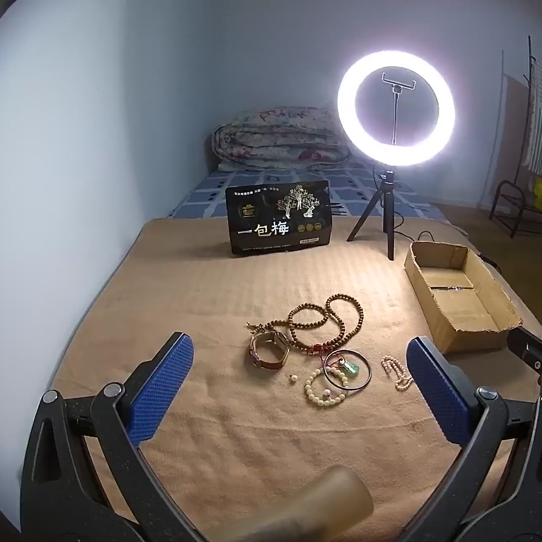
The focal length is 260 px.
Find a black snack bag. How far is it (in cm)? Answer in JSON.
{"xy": [267, 217], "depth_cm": 56.0}
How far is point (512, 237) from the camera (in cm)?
148.0
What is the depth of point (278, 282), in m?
0.503
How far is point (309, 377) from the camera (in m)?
0.329
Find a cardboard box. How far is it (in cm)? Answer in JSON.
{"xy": [469, 311], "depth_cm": 42.3}
